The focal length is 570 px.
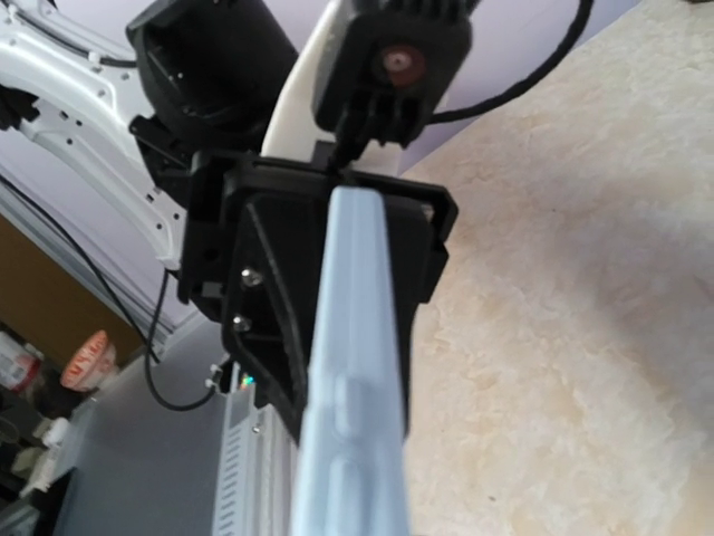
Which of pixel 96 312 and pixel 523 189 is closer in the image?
pixel 523 189

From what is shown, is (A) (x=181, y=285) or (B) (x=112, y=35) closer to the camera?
(A) (x=181, y=285)

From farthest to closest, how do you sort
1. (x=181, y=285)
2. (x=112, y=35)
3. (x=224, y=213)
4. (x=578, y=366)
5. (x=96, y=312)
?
(x=96, y=312) > (x=112, y=35) > (x=578, y=366) > (x=181, y=285) > (x=224, y=213)

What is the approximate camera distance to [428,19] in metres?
0.138

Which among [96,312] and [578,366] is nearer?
[578,366]

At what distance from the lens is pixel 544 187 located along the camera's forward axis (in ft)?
1.649

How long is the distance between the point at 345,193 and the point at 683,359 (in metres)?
0.266

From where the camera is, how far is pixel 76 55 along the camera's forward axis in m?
0.339

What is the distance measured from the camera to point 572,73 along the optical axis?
616 millimetres

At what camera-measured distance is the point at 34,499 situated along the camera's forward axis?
710 millimetres

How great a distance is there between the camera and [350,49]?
0.482 feet

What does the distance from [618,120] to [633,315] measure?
9.41 inches

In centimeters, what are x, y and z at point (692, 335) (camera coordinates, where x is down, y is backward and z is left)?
(4.0, -30.6, -20.2)

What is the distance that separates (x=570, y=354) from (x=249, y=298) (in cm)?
25.0

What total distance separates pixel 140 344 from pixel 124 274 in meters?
0.167

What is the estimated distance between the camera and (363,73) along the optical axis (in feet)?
0.508

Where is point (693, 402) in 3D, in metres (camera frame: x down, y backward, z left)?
(0.073, -0.278, -0.186)

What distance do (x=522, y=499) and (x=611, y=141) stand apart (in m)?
0.333

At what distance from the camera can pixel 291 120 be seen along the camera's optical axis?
0.669 ft

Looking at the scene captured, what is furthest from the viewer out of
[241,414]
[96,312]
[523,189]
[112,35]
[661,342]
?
[96,312]

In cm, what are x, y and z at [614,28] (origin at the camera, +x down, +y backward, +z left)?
(-29.1, -62.4, -31.9)

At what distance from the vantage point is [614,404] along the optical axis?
1.023 feet

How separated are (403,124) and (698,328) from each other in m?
0.245
